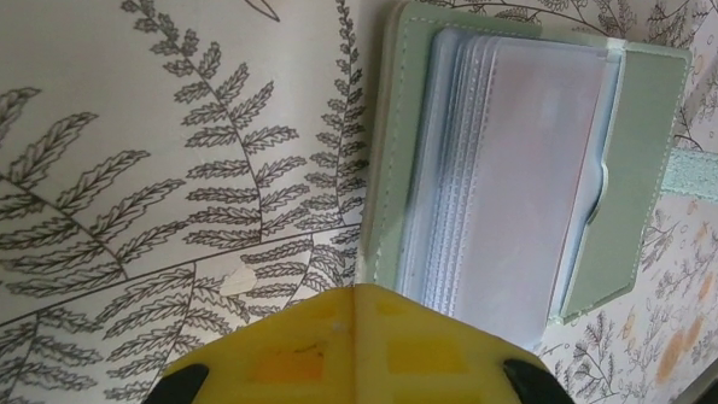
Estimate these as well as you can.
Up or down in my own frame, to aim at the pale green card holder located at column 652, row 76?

up

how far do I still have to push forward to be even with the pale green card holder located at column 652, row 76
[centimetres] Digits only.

9.0

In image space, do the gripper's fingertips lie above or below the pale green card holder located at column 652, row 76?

below

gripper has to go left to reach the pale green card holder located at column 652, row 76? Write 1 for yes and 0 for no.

0

